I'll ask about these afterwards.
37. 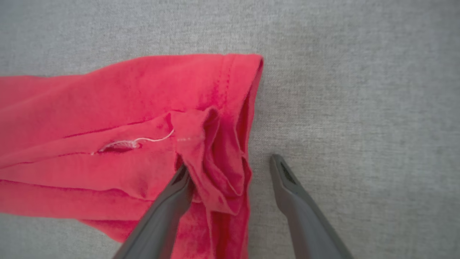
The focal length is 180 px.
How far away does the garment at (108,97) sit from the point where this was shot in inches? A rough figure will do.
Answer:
4 inches
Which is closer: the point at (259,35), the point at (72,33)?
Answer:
the point at (259,35)
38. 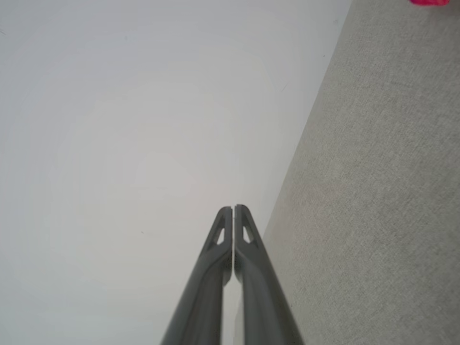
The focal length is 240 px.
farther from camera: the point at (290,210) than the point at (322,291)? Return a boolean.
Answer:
true
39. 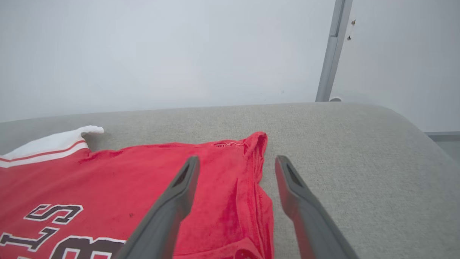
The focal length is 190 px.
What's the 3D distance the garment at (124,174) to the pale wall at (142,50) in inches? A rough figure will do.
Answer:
14 inches
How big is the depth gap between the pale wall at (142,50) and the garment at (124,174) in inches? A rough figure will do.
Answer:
9 inches
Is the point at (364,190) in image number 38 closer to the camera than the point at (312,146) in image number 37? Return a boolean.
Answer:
false
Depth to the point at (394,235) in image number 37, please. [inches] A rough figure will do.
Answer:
3 inches
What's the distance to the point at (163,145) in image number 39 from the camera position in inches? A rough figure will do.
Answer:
11 inches
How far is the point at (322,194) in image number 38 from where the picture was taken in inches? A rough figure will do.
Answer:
12 inches
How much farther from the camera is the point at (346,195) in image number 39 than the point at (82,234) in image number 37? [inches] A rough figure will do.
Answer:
3 inches
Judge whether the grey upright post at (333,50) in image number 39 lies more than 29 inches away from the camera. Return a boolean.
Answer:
false
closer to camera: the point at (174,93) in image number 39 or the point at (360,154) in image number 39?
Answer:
the point at (360,154) in image number 39
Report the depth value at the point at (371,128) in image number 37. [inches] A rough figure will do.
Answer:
3 inches
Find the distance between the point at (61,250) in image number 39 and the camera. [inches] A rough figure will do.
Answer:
7 inches
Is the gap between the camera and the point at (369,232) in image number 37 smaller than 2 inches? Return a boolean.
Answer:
false
